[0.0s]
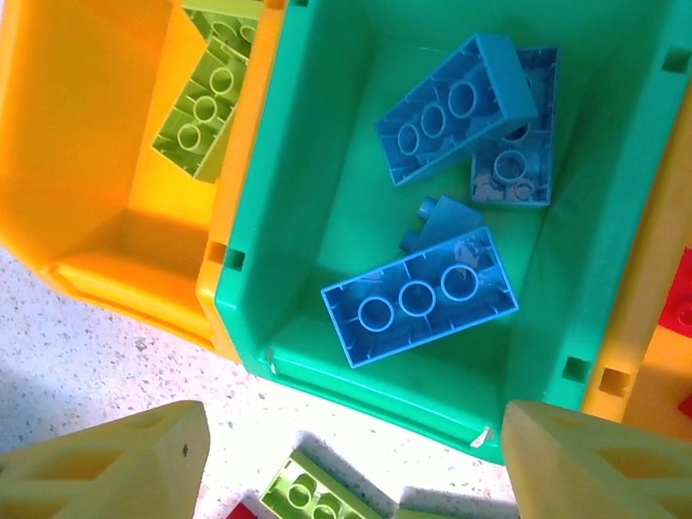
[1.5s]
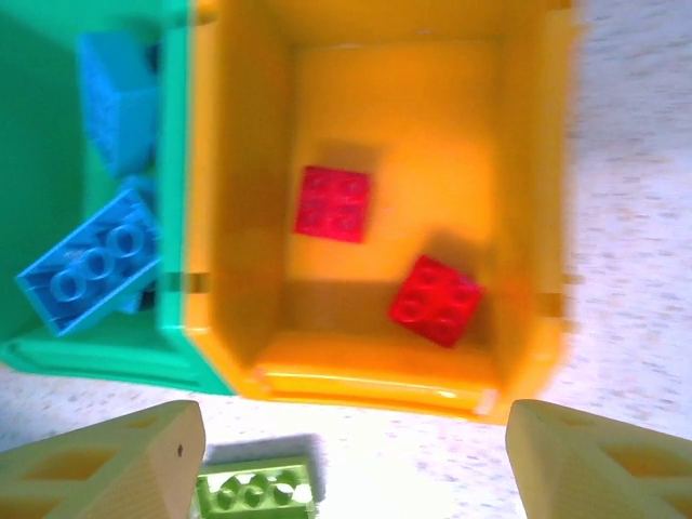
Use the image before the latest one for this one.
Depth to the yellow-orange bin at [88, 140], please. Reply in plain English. 20.9 cm, roughly.
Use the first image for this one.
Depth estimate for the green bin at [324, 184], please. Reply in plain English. Its depth is about 19.2 cm.
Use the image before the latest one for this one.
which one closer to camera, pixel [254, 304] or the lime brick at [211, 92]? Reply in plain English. That would be pixel [254, 304].
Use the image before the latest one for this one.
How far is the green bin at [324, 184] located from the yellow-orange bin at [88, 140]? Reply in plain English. Just about 12.3 cm.
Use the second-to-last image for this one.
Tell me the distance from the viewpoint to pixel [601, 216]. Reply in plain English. Maybe 11.9 cm.
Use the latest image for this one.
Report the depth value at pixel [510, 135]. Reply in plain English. Roughly 16.8 cm from the viewpoint.
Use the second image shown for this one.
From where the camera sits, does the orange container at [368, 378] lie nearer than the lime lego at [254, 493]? Yes.
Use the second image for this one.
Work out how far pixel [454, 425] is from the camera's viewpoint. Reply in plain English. Around 20.6 cm.
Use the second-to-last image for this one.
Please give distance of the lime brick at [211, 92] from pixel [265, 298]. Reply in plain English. Looks like 11.7 cm.
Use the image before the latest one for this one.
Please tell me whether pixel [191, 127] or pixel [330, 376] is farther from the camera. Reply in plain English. Pixel [191, 127] lies farther out.
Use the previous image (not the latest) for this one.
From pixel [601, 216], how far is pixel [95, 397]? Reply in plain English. The distance is about 28.6 cm.
